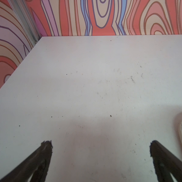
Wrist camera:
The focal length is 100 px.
**Find the depth of the spot at pixel <4, 101>.**
0.235 meters

**Find the depth of the spot at pixel <163, 94>.**
0.193 meters

**Find the depth of the spot at pixel <94, 96>.**
0.213 meters

**Find the depth of the spot at pixel <116, 142>.**
0.157 meters

**Find the depth of the spot at pixel <66, 54>.**
0.315 meters

**Find the depth of the spot at pixel <143, 23>.**
0.350 meters

**Estimate the distance between the camera and the spot at pixel <175, 41>.**
0.299 meters

